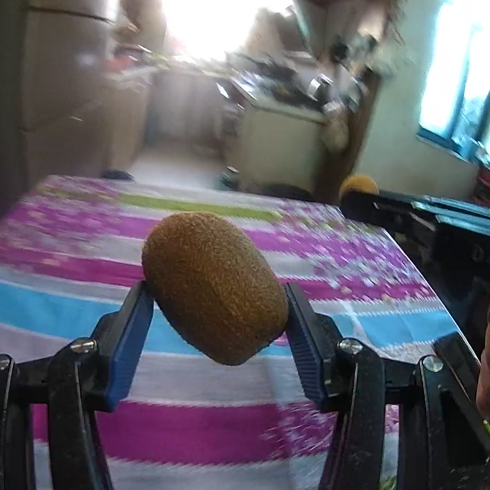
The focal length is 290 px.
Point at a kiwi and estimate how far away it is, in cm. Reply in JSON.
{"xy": [212, 284], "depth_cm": 9.9}
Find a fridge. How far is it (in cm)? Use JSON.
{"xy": [39, 32], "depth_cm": 61.2}
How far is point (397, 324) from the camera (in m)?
0.32
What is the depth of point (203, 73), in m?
2.60
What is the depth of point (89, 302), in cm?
29.0
